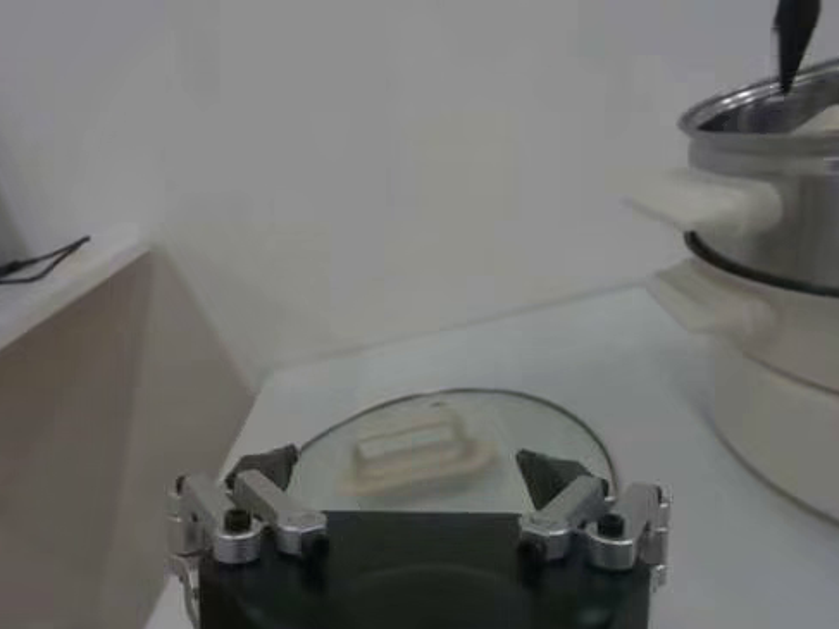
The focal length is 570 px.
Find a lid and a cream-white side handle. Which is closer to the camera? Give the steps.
Lid: pixel (421, 454), depth ≈ 40.4 cm
Cream-white side handle: pixel (691, 199), depth ≈ 28.5 cm
Compare the depths: 28.5 < 40.4
Answer: cream-white side handle
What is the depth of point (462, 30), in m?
0.553
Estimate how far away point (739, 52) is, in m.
0.542
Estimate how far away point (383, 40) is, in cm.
56.1
